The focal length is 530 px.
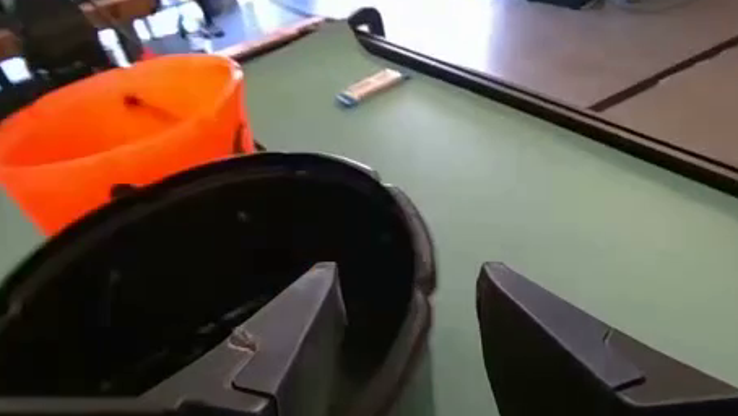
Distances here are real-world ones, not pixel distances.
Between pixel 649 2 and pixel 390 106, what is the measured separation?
3.178m

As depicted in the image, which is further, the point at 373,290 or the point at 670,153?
the point at 670,153

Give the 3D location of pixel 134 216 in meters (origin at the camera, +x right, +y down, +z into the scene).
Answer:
(-0.112, 0.004, 0.251)

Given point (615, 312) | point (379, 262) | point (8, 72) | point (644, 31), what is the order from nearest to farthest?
point (379, 262)
point (615, 312)
point (8, 72)
point (644, 31)

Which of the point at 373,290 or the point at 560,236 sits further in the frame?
the point at 560,236

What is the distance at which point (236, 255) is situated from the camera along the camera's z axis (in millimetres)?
278

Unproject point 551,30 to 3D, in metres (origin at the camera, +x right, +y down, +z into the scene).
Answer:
(1.055, -1.027, 3.026)

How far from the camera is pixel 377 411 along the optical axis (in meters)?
0.138

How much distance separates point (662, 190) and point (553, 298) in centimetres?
34.6

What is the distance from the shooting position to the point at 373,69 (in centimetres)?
68.5

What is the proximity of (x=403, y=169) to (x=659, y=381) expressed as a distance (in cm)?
41.7

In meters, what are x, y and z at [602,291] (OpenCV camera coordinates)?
(0.141, 0.051, 0.319)

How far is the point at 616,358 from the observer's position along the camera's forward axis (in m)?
0.067

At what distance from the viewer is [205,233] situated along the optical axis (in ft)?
0.883

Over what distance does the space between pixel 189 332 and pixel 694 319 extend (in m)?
0.277

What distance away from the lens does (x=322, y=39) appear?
0.815 meters

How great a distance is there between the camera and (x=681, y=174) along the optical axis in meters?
0.389

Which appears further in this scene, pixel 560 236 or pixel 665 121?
pixel 665 121

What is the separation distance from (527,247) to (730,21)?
3023 mm

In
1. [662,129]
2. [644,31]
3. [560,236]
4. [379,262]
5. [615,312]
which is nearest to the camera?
[379,262]

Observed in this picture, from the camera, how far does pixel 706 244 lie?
0.332m

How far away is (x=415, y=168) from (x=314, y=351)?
1.326 feet

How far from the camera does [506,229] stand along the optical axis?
0.381m
